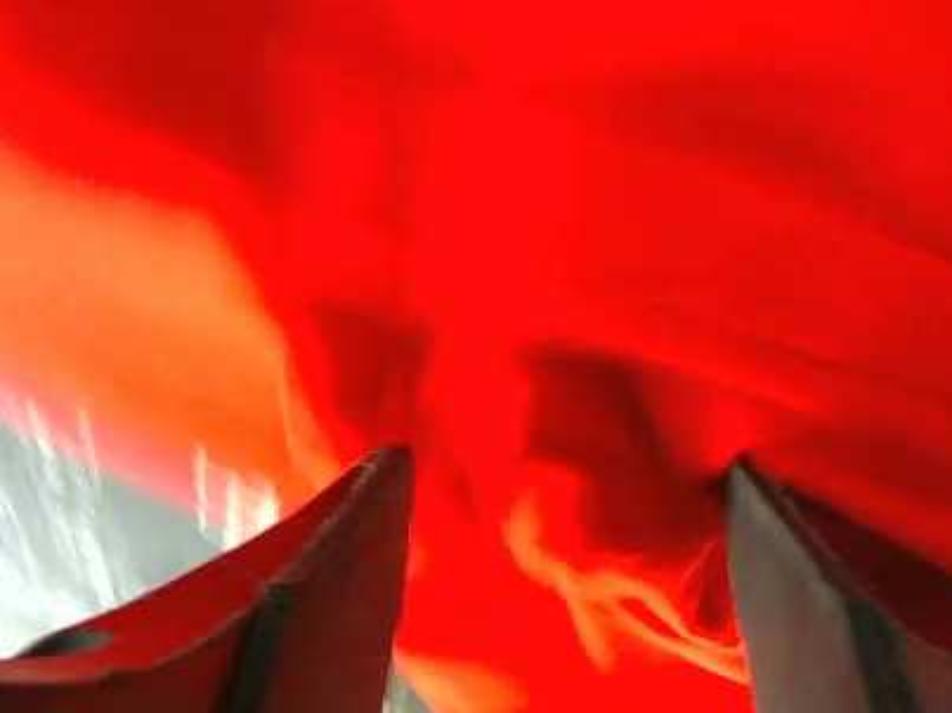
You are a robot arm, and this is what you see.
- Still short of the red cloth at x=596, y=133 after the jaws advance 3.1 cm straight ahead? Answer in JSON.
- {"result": false}
